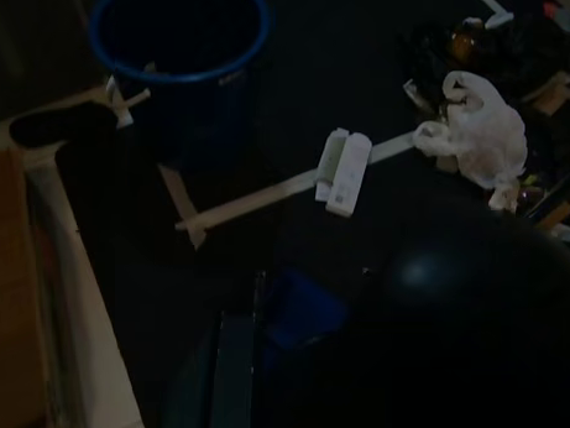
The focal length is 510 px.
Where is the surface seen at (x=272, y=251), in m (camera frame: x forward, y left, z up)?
(0.856, 0.021, -0.064)

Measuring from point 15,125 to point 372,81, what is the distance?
723 mm

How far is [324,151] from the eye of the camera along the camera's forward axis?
0.953 meters

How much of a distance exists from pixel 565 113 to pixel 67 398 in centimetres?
104.4

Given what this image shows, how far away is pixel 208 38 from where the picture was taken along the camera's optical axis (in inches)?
36.03

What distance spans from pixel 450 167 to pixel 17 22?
804 millimetres

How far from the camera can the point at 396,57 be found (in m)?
1.112

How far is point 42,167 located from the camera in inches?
36.63

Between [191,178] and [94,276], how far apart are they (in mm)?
241

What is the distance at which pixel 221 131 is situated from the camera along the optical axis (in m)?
0.842

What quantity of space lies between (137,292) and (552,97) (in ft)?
2.992

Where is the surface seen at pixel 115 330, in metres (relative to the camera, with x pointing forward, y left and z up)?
(0.779, 0.264, -0.182)

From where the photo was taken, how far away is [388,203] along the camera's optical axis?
2.992ft

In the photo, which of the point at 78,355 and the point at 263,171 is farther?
the point at 263,171

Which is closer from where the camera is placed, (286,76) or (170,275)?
(170,275)

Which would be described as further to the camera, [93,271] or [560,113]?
[560,113]

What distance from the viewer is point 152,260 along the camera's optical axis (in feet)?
2.760

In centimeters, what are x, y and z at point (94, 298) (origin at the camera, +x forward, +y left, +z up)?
(80.4, 30.6, -13.6)

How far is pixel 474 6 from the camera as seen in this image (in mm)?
1215

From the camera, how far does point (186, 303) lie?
0.805m

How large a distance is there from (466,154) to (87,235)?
68.8 centimetres
